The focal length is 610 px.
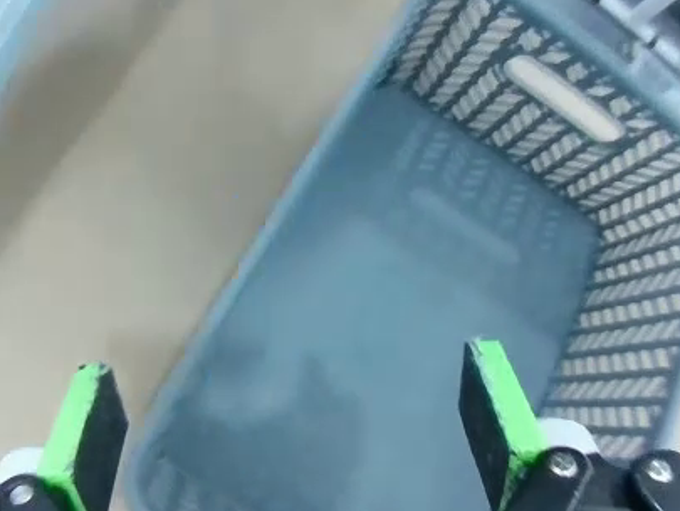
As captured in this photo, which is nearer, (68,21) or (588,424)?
(588,424)

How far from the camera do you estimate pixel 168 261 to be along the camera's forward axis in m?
0.346

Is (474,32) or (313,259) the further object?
(313,259)

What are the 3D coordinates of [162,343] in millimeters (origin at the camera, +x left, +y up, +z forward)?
(100, -51, 335)

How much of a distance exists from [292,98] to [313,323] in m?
0.146

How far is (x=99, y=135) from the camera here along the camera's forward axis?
1.142 feet

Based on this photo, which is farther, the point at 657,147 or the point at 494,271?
the point at 494,271

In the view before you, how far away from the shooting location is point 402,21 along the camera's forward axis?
0.272 meters

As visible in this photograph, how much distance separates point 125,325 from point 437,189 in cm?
21.3

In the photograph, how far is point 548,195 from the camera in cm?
42.0

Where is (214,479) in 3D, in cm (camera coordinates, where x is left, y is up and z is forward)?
(6.9, -12.6, 32.3)

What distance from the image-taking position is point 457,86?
0.376 meters

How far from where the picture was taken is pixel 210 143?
0.367 meters

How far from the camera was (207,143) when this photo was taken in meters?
0.366

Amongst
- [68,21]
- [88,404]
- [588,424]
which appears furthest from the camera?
[68,21]

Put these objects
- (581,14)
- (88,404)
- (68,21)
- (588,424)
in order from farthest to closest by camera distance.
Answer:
(581,14) → (68,21) → (588,424) → (88,404)

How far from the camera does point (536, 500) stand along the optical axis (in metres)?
0.088

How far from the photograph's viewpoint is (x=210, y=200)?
360mm

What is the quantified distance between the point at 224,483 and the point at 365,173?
0.205 meters

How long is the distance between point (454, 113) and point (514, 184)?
6.6cm

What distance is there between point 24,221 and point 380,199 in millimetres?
218

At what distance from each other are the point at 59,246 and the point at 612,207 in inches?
14.25

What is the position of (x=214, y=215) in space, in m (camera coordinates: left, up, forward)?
(0.075, 0.023, 0.358)
